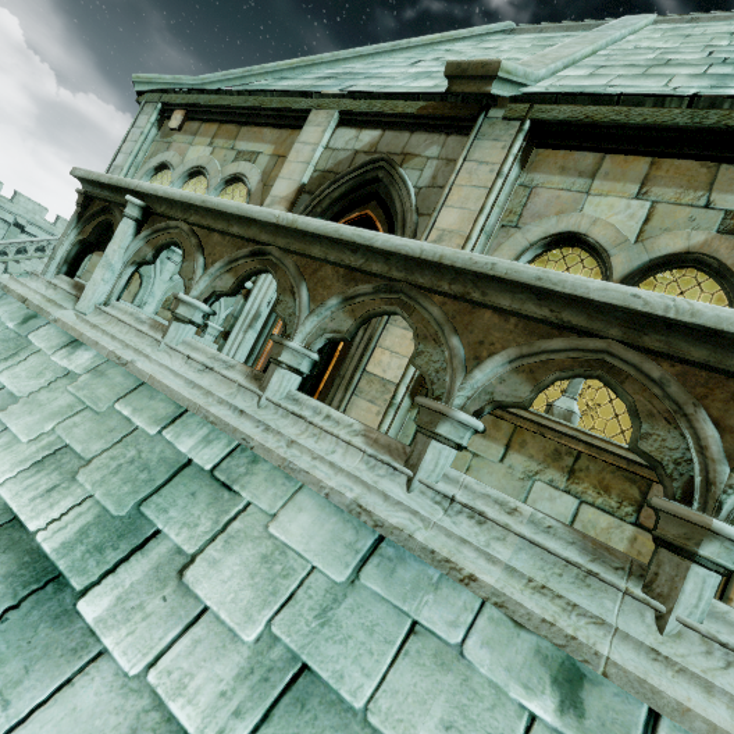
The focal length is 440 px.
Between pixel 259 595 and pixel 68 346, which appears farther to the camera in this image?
pixel 68 346

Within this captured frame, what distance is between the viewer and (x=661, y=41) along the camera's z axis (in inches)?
287

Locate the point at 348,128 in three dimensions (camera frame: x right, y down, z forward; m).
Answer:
(-0.27, -3.24, 6.04)

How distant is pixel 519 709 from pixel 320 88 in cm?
875

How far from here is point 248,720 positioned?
1.36 meters

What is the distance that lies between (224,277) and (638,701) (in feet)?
9.46

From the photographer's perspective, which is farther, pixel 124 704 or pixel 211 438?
pixel 211 438

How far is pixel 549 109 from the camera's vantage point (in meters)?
4.79

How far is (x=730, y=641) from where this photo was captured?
4.84 ft

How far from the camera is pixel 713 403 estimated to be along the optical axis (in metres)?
1.71

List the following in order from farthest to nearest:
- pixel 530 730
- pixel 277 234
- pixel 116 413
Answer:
pixel 277 234
pixel 116 413
pixel 530 730

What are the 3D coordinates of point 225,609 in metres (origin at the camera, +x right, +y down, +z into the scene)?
(-0.52, 0.89, 1.61)

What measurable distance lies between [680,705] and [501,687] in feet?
1.62

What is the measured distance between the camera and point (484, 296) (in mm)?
2146

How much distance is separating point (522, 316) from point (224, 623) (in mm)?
1748

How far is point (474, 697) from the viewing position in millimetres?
1391

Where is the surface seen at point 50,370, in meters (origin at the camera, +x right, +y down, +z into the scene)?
(-2.08, 0.02, 2.81)

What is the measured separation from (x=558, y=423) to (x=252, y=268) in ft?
9.36

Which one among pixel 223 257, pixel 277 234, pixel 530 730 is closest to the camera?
pixel 530 730

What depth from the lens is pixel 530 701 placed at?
1.37 metres

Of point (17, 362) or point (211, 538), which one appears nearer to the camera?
point (211, 538)

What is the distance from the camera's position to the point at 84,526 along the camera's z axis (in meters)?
1.91

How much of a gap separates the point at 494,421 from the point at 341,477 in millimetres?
2590
